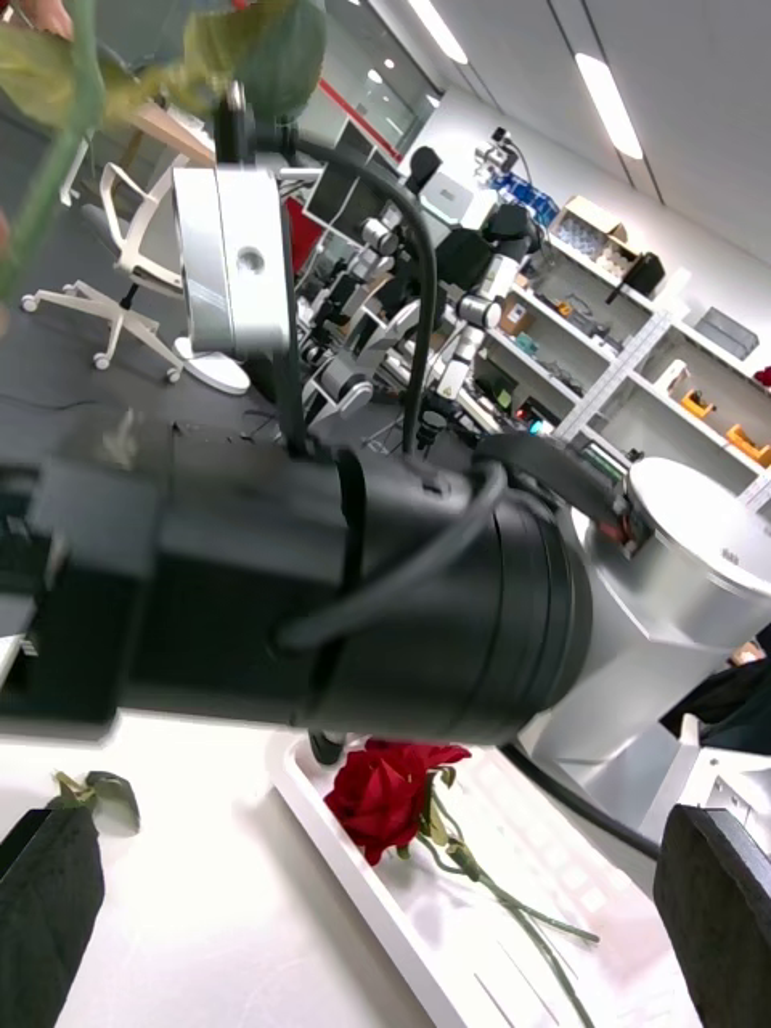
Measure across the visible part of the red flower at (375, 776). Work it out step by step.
Physical size ≈ 7.3 cm
Edge pixels: (348, 758), (422, 809)
Size in the image = √((422 − 348)² + (809 − 758)²) = 90 px
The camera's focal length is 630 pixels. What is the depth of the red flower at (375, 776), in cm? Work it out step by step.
Depth = focal length × physical size ÷ size in the image = 630 × 7.3 ÷ 90 = 51.1 cm
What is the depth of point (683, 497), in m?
0.21
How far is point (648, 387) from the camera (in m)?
5.36
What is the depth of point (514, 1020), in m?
0.48
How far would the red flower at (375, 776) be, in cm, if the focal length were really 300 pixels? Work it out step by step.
Depth = focal length × physical size ÷ size in the image = 300 × 7.3 ÷ 90 = 24.3 cm
